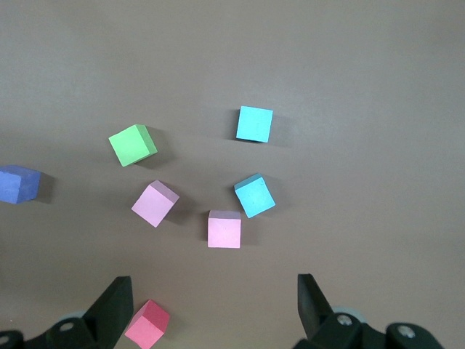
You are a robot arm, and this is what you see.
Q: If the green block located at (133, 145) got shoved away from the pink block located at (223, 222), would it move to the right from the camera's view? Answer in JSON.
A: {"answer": "no"}
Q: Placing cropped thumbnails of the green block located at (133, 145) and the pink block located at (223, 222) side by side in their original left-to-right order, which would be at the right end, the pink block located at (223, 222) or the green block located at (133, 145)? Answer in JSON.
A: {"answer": "the pink block"}
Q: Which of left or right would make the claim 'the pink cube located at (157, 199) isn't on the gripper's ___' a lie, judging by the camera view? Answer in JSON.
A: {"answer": "left"}
